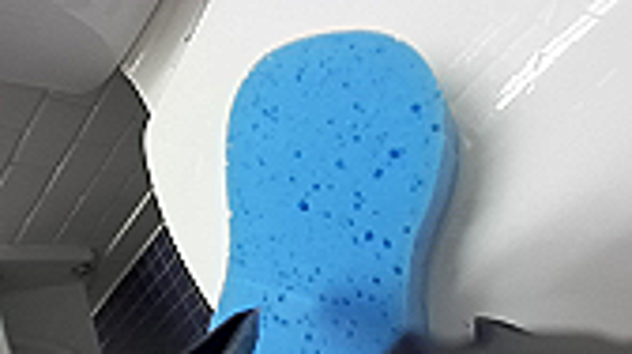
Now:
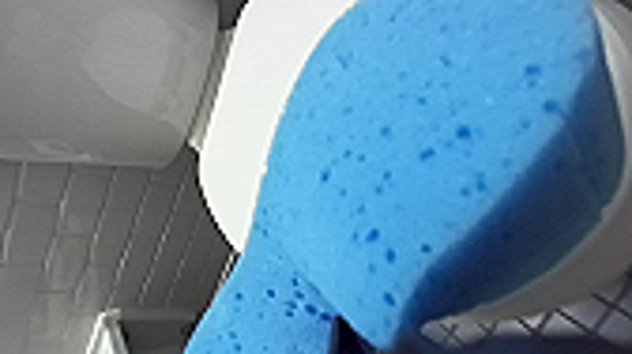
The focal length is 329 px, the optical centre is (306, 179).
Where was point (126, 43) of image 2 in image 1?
out of view
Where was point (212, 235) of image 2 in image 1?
[128, 172]
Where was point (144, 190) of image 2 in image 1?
[36, 106]
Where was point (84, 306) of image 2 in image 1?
out of view
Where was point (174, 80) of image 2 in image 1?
out of view
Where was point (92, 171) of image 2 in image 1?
out of view
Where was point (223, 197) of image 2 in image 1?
[181, 197]
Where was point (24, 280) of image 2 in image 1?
out of view
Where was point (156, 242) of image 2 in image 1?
[50, 174]
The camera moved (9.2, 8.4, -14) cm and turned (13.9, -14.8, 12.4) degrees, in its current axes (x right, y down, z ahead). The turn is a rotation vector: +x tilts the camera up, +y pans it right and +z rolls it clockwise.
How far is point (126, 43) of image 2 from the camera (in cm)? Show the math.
Same point in image 1: out of view, so can't triangulate
Estimated depth ≈ 43.7 cm
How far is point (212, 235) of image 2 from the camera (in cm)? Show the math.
Same point in image 1: (128, 172)
Lens distortion: small
Corrected for the turn = (128, 172) rotated by (-13.9, 14.8, -12.4) degrees = (233, 277)
Shift in y = 277 - 235 = 42 px
Pixels from centre = 277 - 179 = 98 px
Depth = (focal length * move down - pixels from centre * move ahead) / shift = (329 * 8.4 - 98 * (-14)) / 42 = (2763.6 - (-1372)) / 42 = 4135.6 / 42 = 98.5 cm
